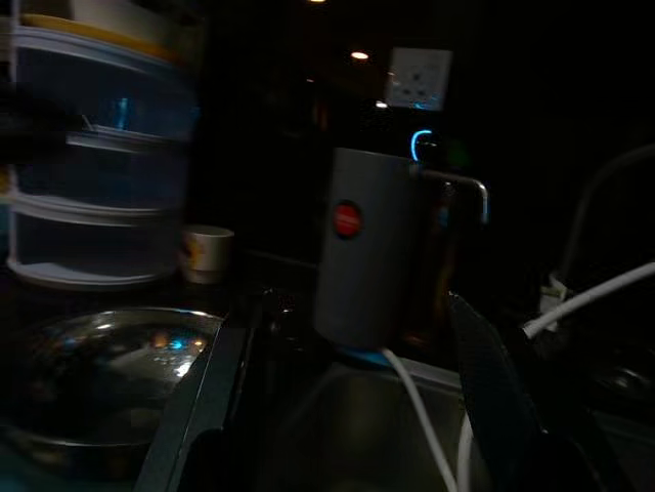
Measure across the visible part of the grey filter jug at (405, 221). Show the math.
Real size ≈ 22.0 cm
Endpoints: (391, 333), (414, 161)
Size in pixels = √((414 - 391)² + (333 - 161)²) = 174 px
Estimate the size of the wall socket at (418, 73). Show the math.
Real size ≈ 7.7 cm
Endpoints: (414, 108), (421, 50)
Size in pixels = √((421 - 414)² + (108 - 50)²) = 58 px
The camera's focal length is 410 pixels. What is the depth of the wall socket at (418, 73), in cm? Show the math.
Depth = focal length · real size / size in pixels = 410 · 7.7 / 58 = 54.4 cm
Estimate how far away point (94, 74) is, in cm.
53.2
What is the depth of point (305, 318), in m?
0.59
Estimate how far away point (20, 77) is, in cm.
50.8
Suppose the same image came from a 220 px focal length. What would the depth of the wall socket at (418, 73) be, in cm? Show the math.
Depth = focal length · real size / size in pixels = 220 · 7.7 / 58 = 29.2 cm
